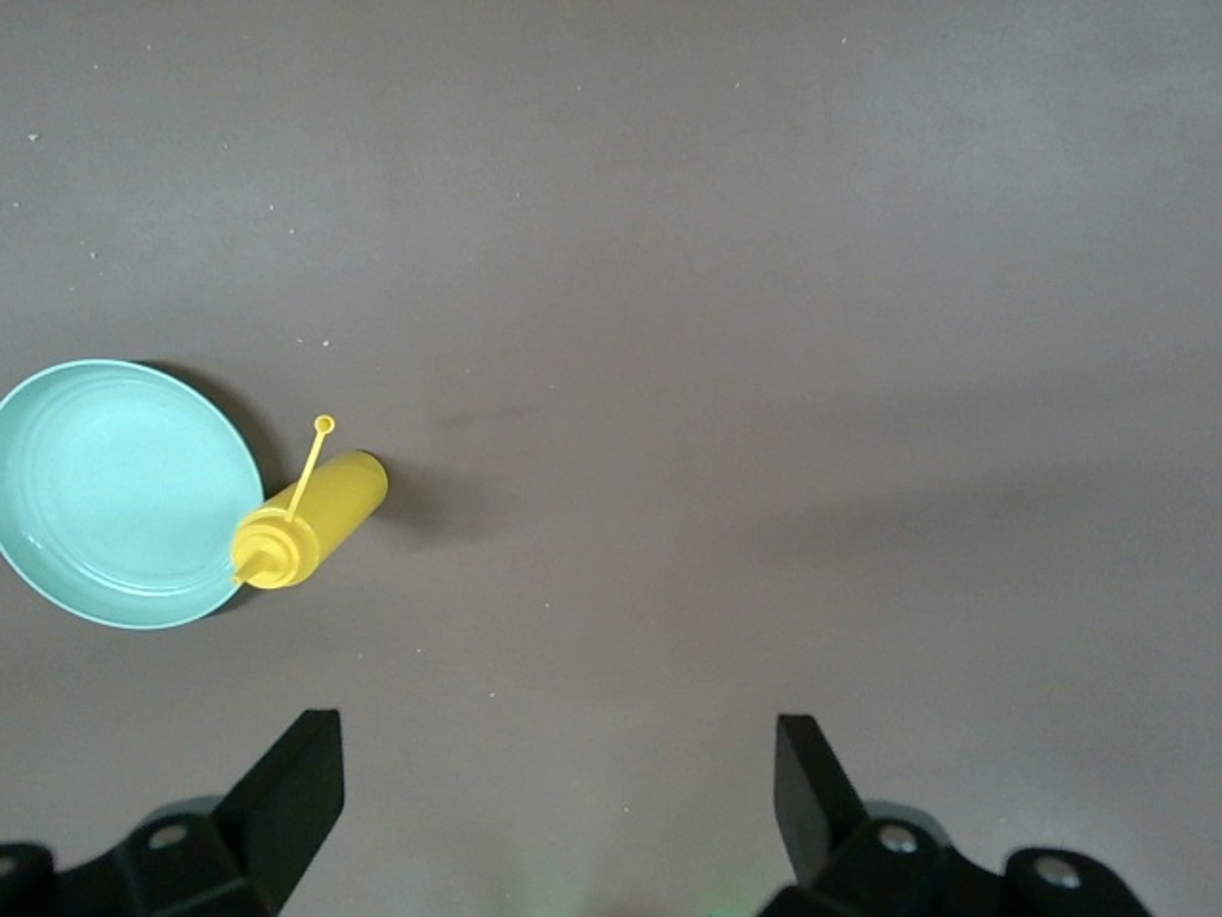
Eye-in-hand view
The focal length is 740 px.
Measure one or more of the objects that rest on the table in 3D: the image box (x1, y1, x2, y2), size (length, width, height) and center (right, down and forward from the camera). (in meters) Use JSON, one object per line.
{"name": "yellow squeeze bottle", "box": [231, 415, 388, 588], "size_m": [0.068, 0.047, 0.161], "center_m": [-0.184, 0.019, 0.459]}

